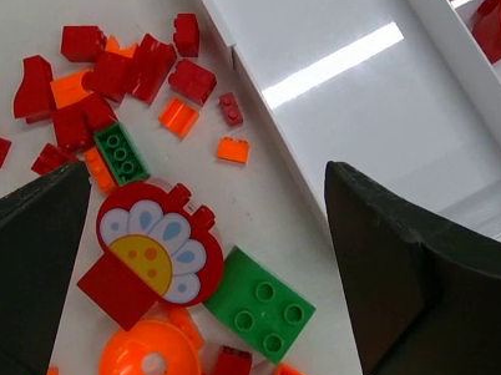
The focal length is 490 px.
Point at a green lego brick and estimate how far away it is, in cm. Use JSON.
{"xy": [252, 302], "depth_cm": 22.5}
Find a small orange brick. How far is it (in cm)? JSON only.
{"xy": [177, 117], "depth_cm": 26.0}
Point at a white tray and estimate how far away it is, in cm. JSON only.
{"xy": [365, 67], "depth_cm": 26.0}
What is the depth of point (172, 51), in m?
0.26
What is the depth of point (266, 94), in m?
0.26
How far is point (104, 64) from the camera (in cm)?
25.7
